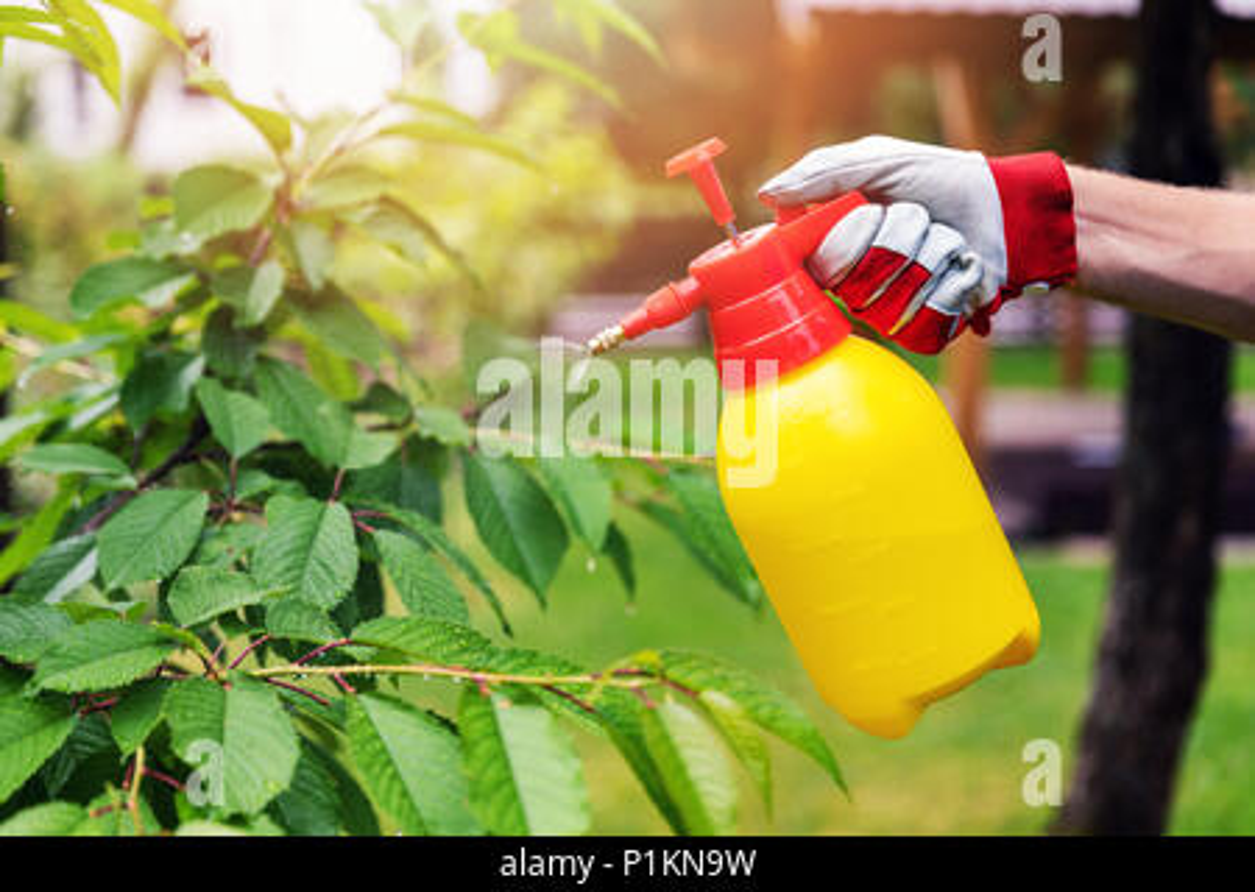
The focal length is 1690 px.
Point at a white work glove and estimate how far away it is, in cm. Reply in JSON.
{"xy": [935, 232], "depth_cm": 92.3}
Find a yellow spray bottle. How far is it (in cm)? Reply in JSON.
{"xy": [846, 480], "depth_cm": 84.3}
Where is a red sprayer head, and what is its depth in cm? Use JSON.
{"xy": [748, 282], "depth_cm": 87.5}
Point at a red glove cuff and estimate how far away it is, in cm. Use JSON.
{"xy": [1036, 218], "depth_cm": 96.5}
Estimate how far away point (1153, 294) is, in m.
1.004
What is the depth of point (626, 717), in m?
0.749
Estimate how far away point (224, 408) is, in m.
0.962
